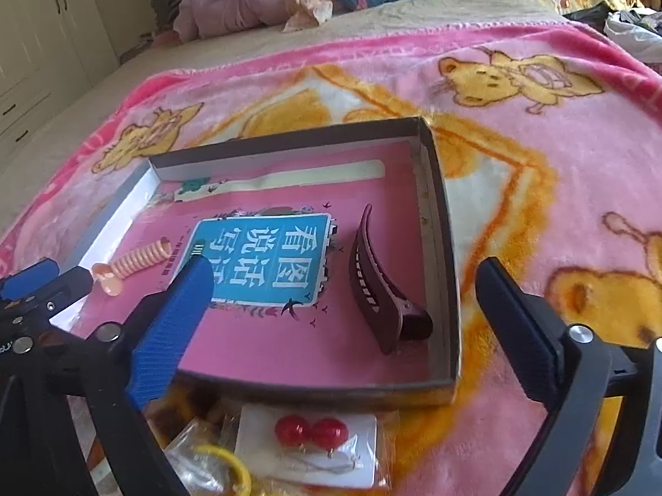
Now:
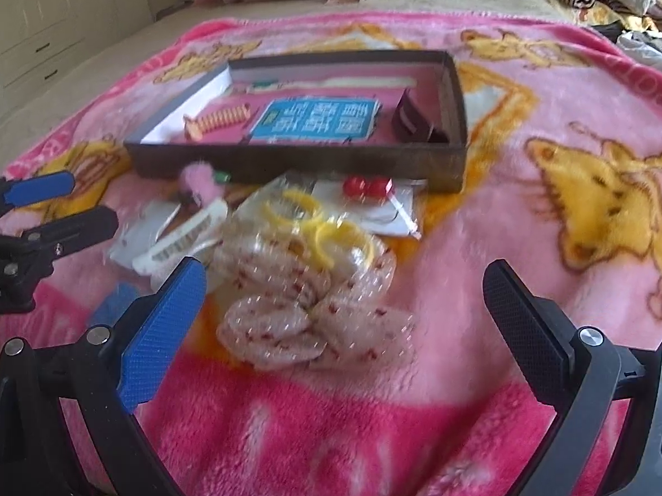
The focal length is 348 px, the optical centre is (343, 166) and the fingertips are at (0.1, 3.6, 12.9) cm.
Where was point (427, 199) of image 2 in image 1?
[400, 424]
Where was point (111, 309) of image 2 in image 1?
out of view
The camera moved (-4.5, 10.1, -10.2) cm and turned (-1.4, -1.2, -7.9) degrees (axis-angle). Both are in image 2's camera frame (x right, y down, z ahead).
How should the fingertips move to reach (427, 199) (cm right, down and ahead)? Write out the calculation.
Match in image 1: (400, 424)
Lens distortion: too large to triangulate
Depth: about 23.6 cm
Right of the camera = (x - centre x) * depth / focal length = (427 - 343) * 23.6 / 348 = 5.7 cm
Down from the camera = (y - centre y) * depth / focal length = (199 - 166) * 23.6 / 348 = 2.2 cm
From the fingertips = (right, down, depth) - fingertips = (5.7, 2.2, 23.6) - (0.1, 3.6, 12.9) = (5.6, -1.4, 10.7) cm
Between the fingers? no
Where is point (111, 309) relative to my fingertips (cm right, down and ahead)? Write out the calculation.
Match in image 1: out of view, so can't triangulate
Depth: about 15.7 cm
Right of the camera: about -13.6 cm
Down from the camera: about 8.4 cm
From the fingertips = (right, down, depth) - fingertips = (-13.6, 8.4, 15.7) - (0.1, 3.6, 12.9) = (-13.7, 4.8, 2.8) cm
Between the fingers? no
